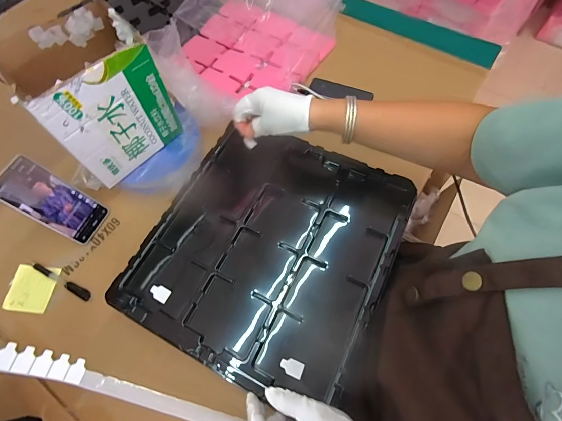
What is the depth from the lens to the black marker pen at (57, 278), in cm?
52.8
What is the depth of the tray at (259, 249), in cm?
46.5
